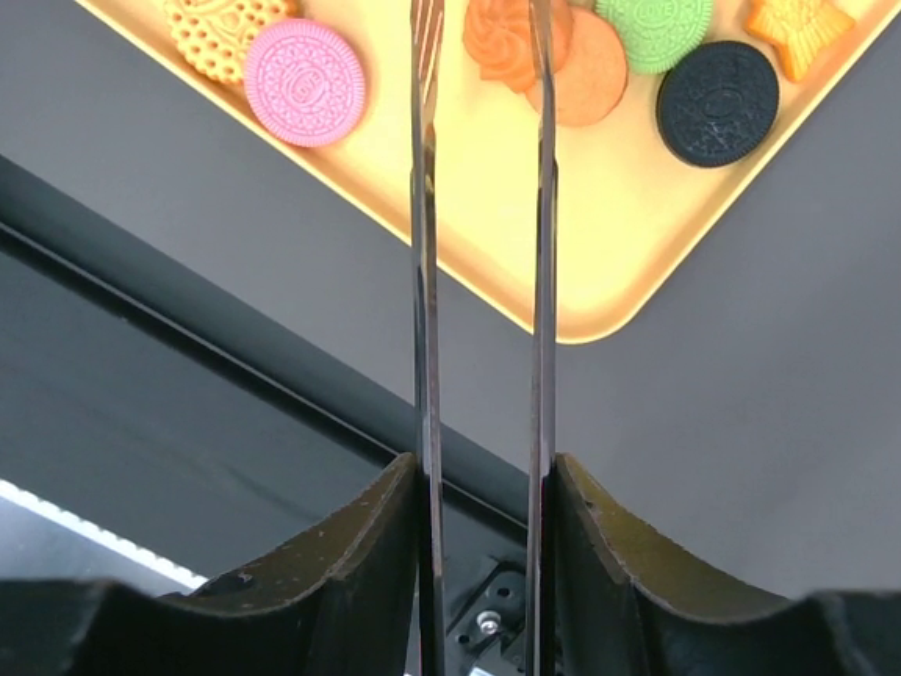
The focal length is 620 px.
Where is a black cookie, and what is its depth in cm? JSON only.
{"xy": [717, 100], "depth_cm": 23.4}
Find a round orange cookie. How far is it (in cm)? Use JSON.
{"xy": [592, 79], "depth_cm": 23.2}
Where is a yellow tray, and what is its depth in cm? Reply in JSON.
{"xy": [637, 210], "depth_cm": 26.4}
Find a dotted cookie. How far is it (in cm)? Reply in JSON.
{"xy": [213, 32], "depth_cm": 22.8}
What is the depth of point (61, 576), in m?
0.341
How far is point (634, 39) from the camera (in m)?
0.228
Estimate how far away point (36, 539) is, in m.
0.330
